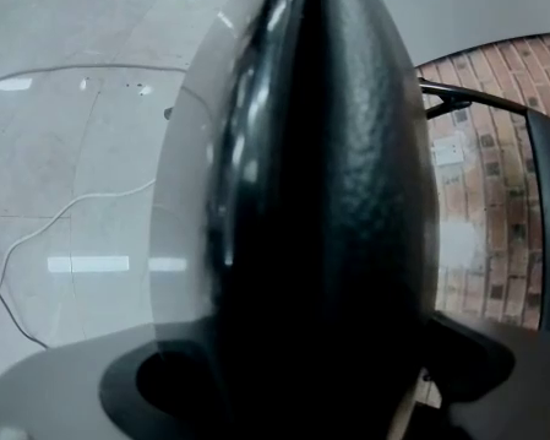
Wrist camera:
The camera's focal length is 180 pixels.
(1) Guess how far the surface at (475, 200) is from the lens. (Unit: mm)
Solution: 322
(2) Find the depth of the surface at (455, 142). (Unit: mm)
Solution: 363
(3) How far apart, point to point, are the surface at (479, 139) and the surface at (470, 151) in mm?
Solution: 47
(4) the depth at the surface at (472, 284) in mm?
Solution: 317
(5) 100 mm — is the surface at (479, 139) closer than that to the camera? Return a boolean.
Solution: false
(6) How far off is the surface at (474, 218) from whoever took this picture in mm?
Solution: 325
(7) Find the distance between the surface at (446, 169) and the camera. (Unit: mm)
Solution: 393
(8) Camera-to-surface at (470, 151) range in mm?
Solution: 327
